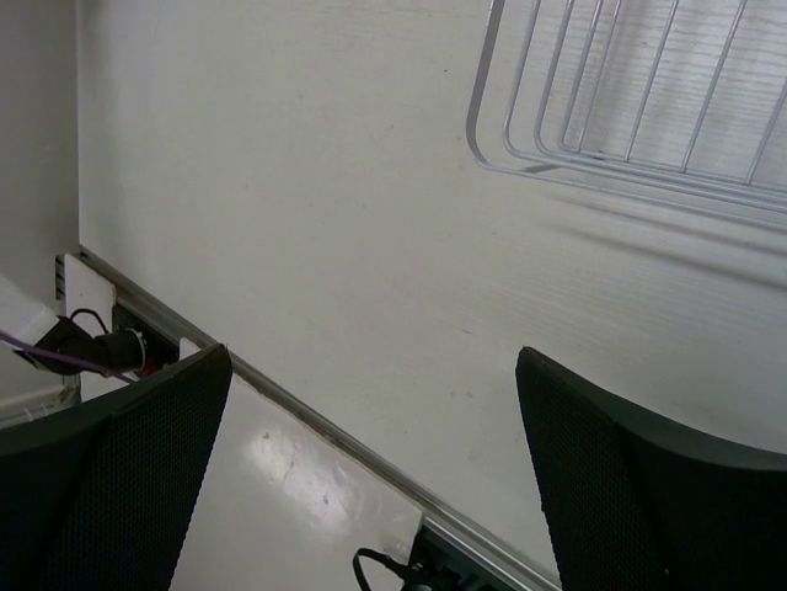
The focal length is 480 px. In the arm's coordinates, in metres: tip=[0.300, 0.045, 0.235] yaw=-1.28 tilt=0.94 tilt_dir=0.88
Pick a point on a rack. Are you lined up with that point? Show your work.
Rack: at (648, 99)
Where the gripper would land if lowered vertically: (586, 288)
Error right in the picture ≈ 0.031 m
Error up in the picture ≈ 0.118 m
Picture right, in the arm's axes = (cos(yaw), sin(yaw)) = (cos(-1.28), sin(-1.28)) = (0.287, -0.958)
Picture up, in the arm's axes = (-sin(yaw), cos(yaw)) = (0.958, 0.287)
Move = error right · picture right + error up · picture up = 0.031 · (0.287, -0.958) + 0.118 · (0.958, 0.287) = (0.122, 0.004) m
Target = tip + move = (0.300, 0.045) + (0.122, 0.004) = (0.422, 0.049) m
Length of the move = √(0.122² + 0.004²) = 0.122 m
Lined up (within 0.02 m)? 0.122 ≥ 0.02, so no
